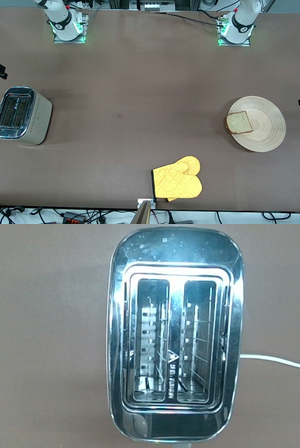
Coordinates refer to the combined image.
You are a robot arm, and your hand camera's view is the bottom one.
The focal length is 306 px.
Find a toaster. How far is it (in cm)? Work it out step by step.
Location: (175, 247)
Edges: (170, 443), (177, 227)
Span in the image = √((177 − 170)² + (443 − 227)²) = 216 px
Physical span ≈ 24.7 cm
Depth = focal length × physical span / span in the image = 306 × 24.7 / 216 = 35.0 cm
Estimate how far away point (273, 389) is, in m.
0.55
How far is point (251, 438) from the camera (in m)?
0.56
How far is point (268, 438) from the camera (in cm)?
56.5
